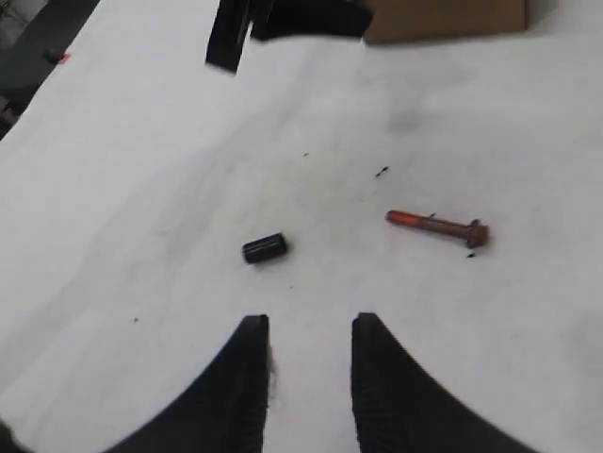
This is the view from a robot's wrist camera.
viewer distance to the point at (290,131):
45.6 centimeters.
farthest of the point at (499,201) and the point at (97,90):
The point at (97,90).
the point at (388,159) or the point at (379,306) farther away:
The point at (388,159).
